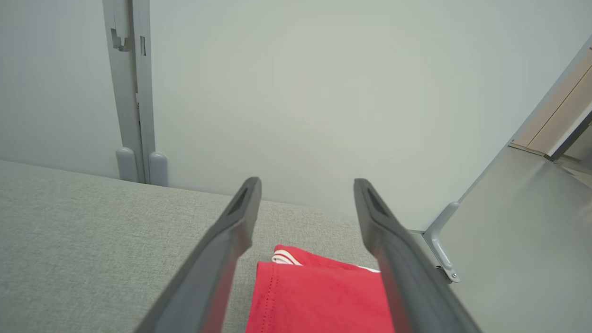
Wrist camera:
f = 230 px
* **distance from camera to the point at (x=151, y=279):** 22.4 cm
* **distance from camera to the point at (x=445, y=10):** 47.6 cm
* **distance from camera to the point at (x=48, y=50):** 43.5 cm
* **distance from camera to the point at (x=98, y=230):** 24.8 cm
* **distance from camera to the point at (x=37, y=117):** 49.9 cm
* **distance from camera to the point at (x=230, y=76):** 50.3 cm
